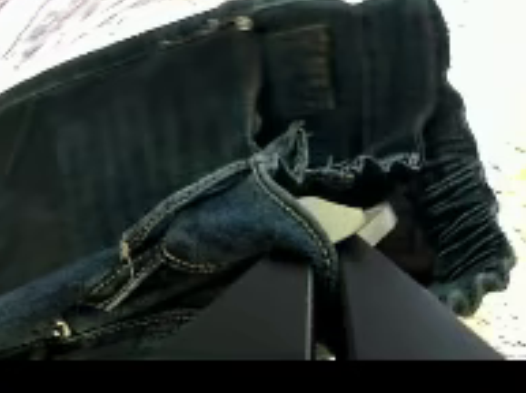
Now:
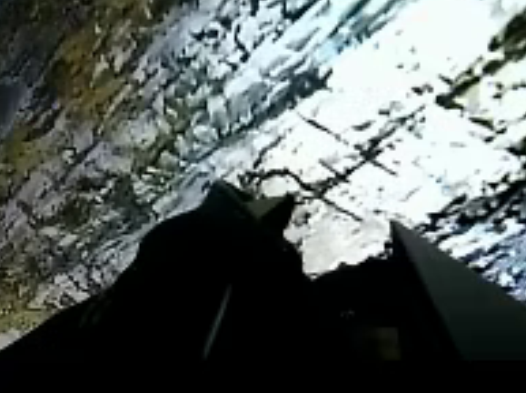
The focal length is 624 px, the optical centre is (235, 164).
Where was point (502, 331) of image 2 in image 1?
on the gripper
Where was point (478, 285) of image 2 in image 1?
on the gripper
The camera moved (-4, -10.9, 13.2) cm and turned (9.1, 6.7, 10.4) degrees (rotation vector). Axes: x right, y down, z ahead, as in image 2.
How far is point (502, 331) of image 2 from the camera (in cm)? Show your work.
In image 1: it moves with the camera, so can't triangulate
Depth ≈ 11.9 cm
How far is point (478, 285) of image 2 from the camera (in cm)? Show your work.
In image 1: it moves with the camera, so can't triangulate
Depth ≈ 13.9 cm
